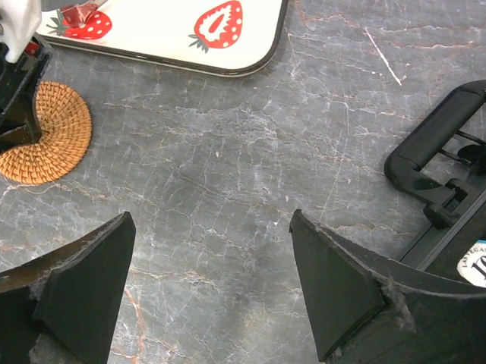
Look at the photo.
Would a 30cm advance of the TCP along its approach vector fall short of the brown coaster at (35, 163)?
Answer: No
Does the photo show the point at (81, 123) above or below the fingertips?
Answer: Above
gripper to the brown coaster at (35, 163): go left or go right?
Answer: Left
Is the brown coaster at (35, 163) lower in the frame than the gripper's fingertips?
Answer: No
